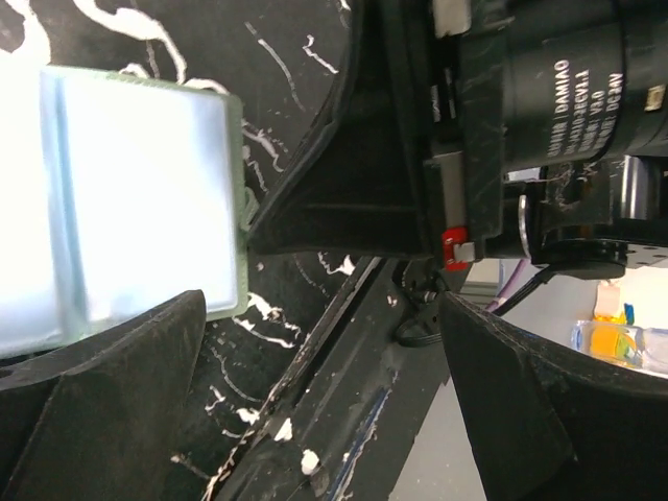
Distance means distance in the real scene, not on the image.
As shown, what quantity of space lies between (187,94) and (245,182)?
0.172 ft

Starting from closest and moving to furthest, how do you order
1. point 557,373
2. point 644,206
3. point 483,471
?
point 557,373
point 483,471
point 644,206

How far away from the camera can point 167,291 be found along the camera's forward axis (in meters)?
0.167

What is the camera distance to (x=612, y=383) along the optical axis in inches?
2.68

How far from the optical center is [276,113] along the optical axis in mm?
224

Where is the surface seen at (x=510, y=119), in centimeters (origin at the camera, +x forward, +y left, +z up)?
(11.6, -5.3, 3.8)

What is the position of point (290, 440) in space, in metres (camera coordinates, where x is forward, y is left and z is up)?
(0.233, 0.020, -0.107)

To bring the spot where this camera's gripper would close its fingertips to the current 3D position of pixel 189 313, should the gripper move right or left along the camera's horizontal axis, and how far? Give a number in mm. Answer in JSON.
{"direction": "left", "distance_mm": 42}

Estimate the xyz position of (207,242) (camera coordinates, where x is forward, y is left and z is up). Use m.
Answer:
(0.177, 0.052, 0.005)

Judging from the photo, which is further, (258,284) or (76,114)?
(258,284)

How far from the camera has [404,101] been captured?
0.375 ft

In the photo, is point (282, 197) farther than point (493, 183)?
Yes

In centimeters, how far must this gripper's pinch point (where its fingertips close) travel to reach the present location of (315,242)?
3.5

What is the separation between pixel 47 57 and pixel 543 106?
173 millimetres

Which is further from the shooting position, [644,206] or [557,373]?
[644,206]

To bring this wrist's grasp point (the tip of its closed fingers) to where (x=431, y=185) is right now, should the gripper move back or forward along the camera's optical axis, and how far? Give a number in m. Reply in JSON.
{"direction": "back", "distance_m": 0.024}

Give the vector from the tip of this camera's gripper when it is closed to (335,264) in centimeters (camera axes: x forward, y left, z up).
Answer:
(10.5, -0.8, 1.2)

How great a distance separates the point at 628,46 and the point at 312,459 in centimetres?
24.1

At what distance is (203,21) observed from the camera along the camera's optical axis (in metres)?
0.195

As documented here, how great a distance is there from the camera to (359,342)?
273 mm

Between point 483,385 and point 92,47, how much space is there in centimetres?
18.8

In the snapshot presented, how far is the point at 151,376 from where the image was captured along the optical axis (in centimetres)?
10.4

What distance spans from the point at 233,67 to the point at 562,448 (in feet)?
0.677

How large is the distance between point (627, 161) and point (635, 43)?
169mm

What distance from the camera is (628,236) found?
0.234 metres

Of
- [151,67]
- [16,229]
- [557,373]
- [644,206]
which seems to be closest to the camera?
[557,373]

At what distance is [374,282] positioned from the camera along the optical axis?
0.283 metres
